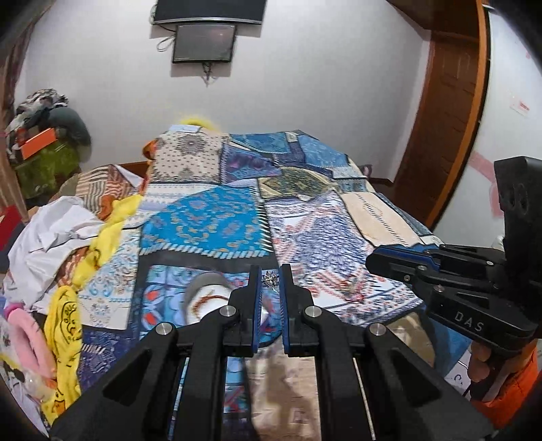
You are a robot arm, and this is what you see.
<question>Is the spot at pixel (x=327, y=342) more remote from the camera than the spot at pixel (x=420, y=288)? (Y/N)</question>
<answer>N.</answer>
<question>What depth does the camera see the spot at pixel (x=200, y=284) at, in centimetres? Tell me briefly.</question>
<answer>Estimated at 23 cm.</answer>
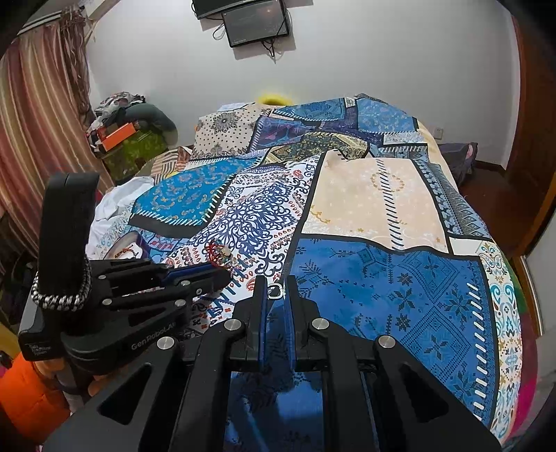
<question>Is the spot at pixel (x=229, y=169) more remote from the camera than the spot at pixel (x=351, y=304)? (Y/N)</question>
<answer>Y.</answer>
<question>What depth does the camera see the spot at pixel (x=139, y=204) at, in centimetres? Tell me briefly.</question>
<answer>Estimated at 39 cm.</answer>
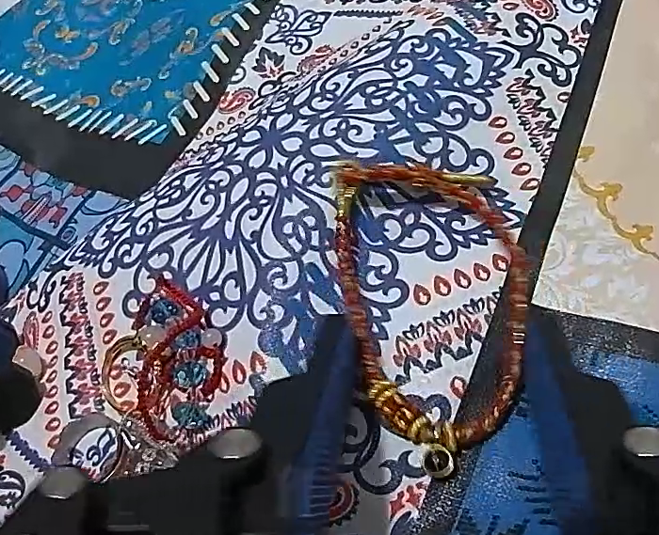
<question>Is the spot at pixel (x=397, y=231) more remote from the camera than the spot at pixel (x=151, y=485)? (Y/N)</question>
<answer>Y.</answer>
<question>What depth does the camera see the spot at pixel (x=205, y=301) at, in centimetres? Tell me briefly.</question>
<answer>Estimated at 14 cm.</answer>
